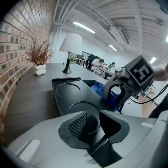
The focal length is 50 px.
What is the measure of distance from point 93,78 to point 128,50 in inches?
197.62

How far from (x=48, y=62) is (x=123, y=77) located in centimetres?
384.2

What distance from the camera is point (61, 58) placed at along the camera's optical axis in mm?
3062

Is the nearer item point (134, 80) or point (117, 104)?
point (134, 80)

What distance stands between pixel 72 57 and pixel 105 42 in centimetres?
292.2

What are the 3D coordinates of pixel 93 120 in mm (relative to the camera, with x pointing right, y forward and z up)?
(20, 98, -86)

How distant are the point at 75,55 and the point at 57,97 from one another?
4.16 m

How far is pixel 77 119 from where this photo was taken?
0.245 ft

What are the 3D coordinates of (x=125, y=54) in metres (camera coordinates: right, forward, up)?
(3.464, 3.047, 2.626)

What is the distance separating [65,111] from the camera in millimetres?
110

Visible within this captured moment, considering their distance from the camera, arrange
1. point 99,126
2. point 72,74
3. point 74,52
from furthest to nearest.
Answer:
point 72,74, point 74,52, point 99,126

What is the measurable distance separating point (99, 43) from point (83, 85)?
14.753 ft

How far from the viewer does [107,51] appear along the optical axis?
421.5 centimetres

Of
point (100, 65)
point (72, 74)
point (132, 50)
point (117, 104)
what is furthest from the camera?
point (132, 50)

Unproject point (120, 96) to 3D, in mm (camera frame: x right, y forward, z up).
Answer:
(131, 148, -44)

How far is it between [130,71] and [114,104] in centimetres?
11.7

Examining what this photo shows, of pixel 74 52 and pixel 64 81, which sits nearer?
pixel 64 81

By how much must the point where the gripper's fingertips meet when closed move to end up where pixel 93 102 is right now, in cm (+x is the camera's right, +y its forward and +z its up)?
(0.1, 3.9, -0.3)

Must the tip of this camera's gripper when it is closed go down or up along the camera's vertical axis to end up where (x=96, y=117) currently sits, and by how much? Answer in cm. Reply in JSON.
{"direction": "down", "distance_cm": 2.8}

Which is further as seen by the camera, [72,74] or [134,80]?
[72,74]

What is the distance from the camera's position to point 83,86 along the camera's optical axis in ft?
0.70

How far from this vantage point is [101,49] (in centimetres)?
380.3

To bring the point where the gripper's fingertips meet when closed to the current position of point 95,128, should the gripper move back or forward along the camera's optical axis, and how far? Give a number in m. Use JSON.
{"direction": "back", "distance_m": 0.022}

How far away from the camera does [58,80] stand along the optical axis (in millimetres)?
201

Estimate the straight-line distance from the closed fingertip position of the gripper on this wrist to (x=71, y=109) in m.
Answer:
0.06

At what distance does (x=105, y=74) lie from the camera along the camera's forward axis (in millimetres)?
2322

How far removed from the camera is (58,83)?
7.65 inches
